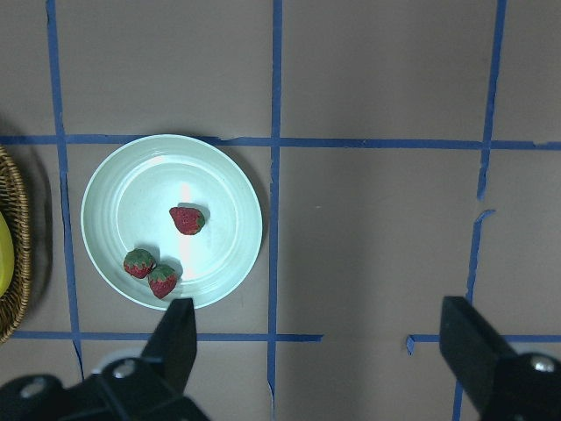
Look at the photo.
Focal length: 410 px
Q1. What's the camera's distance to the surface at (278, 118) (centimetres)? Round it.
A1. around 45 cm

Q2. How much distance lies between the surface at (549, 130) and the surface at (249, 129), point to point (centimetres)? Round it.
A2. around 34 cm

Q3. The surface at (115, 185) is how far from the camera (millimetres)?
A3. around 453 mm

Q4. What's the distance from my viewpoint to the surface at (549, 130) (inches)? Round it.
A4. around 18 in

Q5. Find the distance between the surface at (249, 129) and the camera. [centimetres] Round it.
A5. around 45 cm

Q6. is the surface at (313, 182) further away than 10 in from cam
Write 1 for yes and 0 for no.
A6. 1

